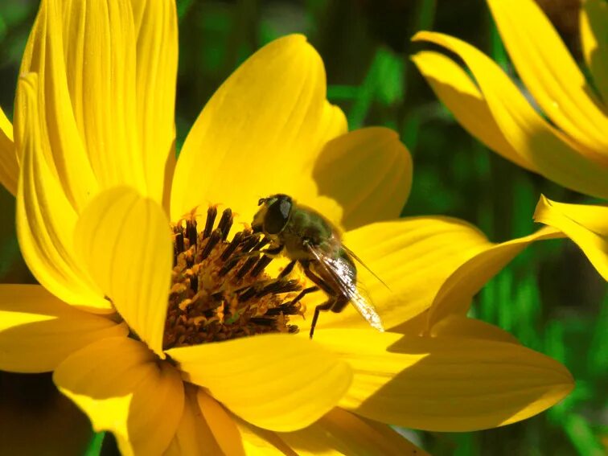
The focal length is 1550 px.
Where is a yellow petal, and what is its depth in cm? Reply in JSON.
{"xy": [445, 380], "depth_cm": 10.9}
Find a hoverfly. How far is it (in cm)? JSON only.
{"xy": [314, 255], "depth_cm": 11.8}
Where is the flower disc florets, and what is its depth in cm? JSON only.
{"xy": [224, 286], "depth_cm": 11.6}
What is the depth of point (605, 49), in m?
0.14
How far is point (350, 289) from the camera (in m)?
0.11
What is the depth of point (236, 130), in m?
0.12
